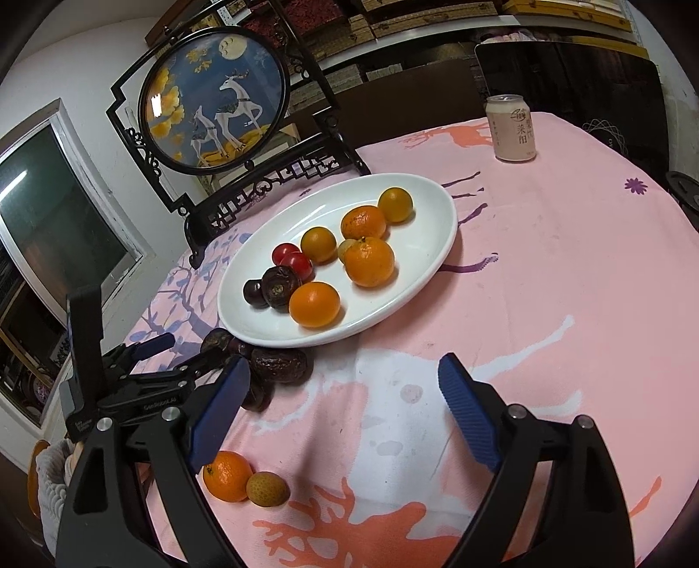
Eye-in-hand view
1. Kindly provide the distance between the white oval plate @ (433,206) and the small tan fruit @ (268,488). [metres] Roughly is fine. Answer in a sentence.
A string stretched from the white oval plate @ (433,206) to the small tan fruit @ (268,488) would measure 0.27 metres.
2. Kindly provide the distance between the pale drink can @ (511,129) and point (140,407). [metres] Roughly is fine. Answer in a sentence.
A string stretched from the pale drink can @ (511,129) to point (140,407) would measure 0.47 metres.
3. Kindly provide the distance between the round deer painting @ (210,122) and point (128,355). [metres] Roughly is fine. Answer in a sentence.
A string stretched from the round deer painting @ (210,122) to point (128,355) would measure 0.42 metres.
